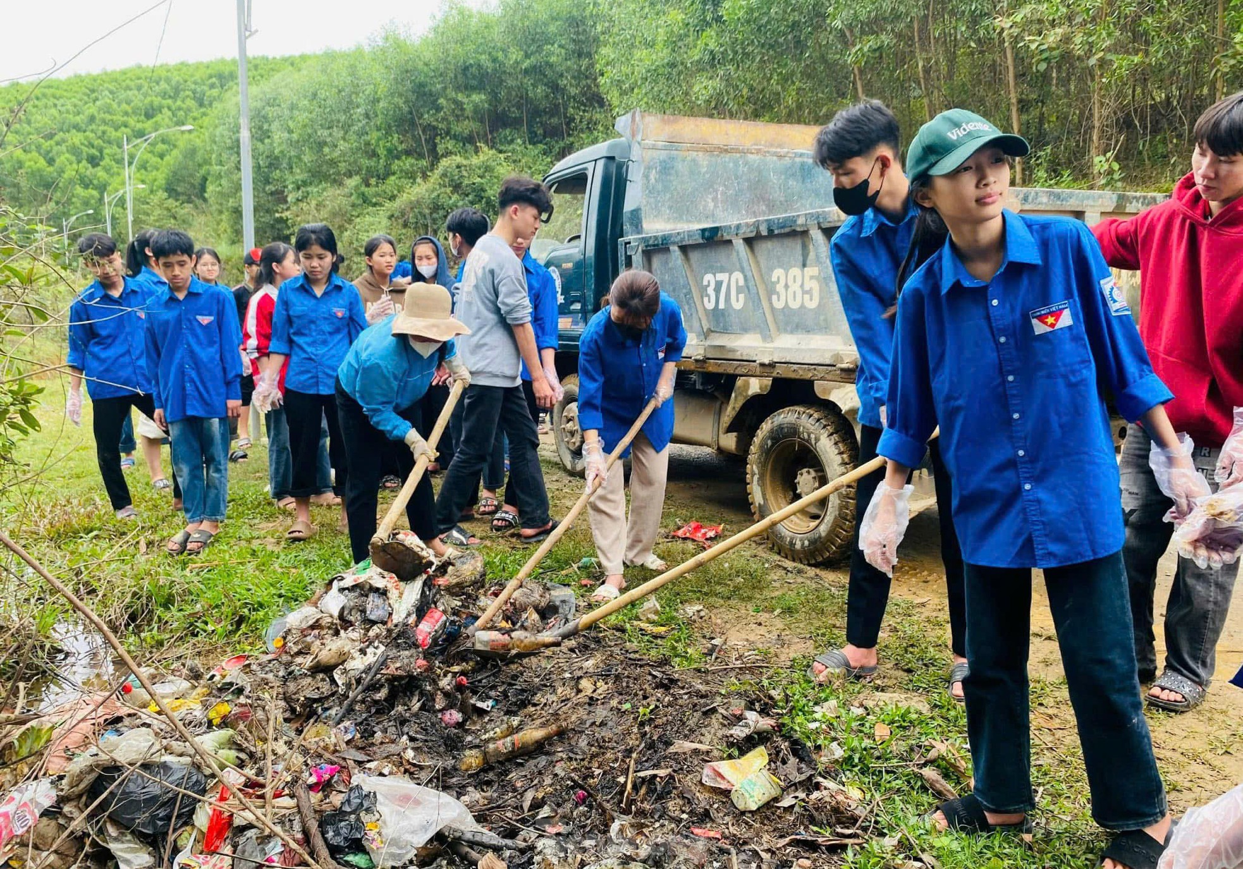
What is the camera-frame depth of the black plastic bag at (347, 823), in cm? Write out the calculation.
Opposite edges: (359, 785), (333, 853)
Actual size across the line of sight: about 20.3 cm
Size in pixels = sqrt((359 - 333)^2 + (853 - 785)^2) = 73 px
Focal length: about 890 px
Depth = focal length * actual size / size in pixels = 890 * 20.3 / 73 = 247.5 cm
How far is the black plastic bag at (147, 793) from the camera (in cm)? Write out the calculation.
Opposite edges: (89, 798), (205, 786)
Actual size across the line of sight: about 33.4 cm
Size in pixels = sqrt((205 - 89)^2 + (798 - 786)^2) = 117 px
Depth = focal length * actual size / size in pixels = 890 * 33.4 / 117 = 254.1 cm
